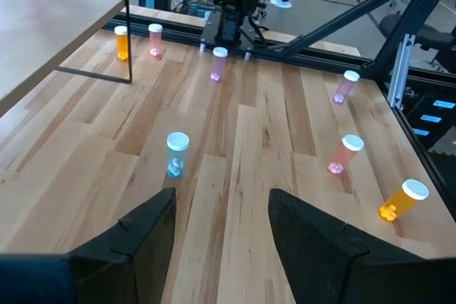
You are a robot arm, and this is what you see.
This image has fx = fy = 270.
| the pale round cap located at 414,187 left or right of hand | right |
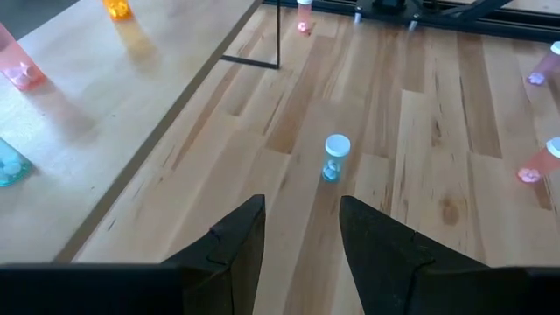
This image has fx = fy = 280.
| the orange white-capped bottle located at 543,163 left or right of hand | right |
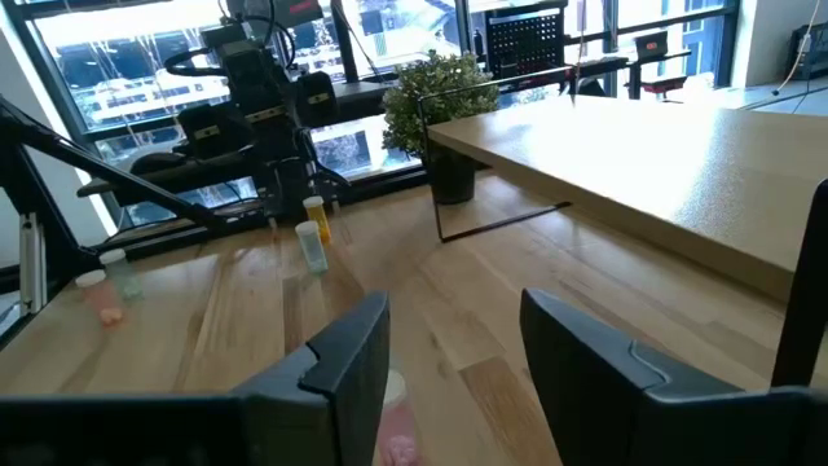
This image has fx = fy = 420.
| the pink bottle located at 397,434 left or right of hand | left |
